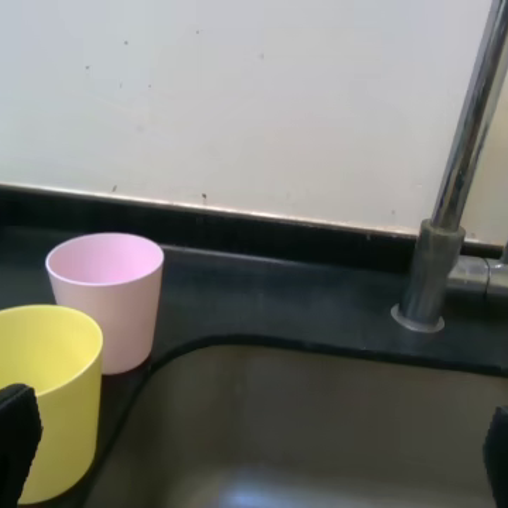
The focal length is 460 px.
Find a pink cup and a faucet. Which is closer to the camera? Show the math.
Pink cup: pixel (105, 265), depth ≈ 36.5 cm
Faucet: pixel (443, 270), depth ≈ 41.5 cm
Compare the depths: 36.5 < 41.5
Answer: pink cup
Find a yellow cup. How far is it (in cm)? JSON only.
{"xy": [30, 345], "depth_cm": 27.1}
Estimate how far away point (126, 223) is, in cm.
54.2
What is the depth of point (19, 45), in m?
0.484
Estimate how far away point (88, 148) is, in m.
0.524
